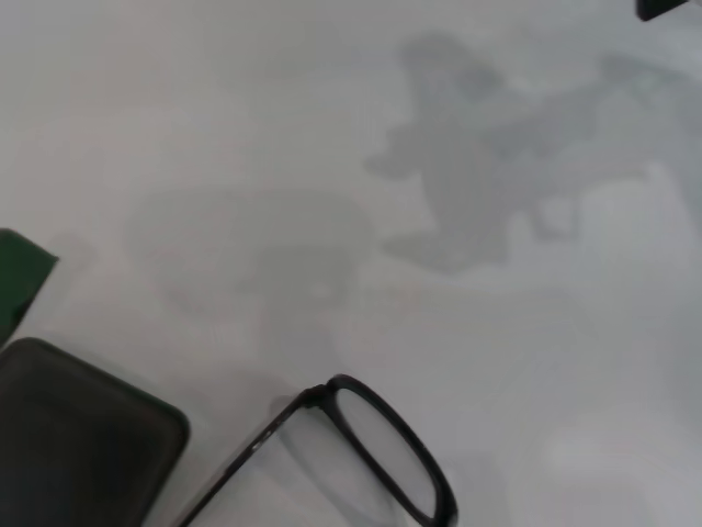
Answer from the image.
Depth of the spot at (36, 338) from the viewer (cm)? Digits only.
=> 20.8
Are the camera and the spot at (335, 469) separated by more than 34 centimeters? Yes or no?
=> no
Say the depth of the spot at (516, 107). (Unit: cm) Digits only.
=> 37.5
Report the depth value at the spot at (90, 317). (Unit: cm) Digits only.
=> 23.3
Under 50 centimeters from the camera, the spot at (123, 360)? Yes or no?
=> yes
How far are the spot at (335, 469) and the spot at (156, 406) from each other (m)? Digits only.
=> 0.067
